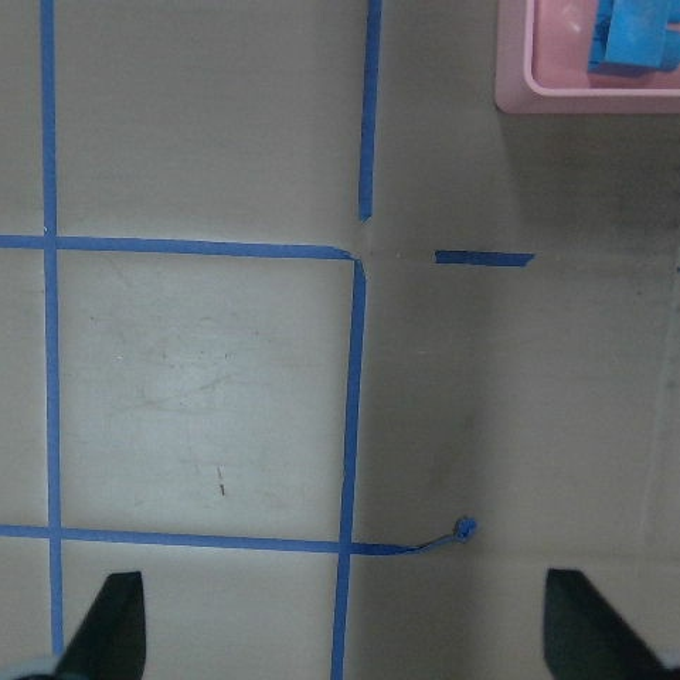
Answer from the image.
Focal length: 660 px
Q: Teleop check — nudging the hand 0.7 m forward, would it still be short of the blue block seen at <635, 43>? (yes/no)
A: no
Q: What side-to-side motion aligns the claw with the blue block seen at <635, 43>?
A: right 0.212 m
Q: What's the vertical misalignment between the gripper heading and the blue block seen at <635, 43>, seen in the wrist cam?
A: up 0.225 m
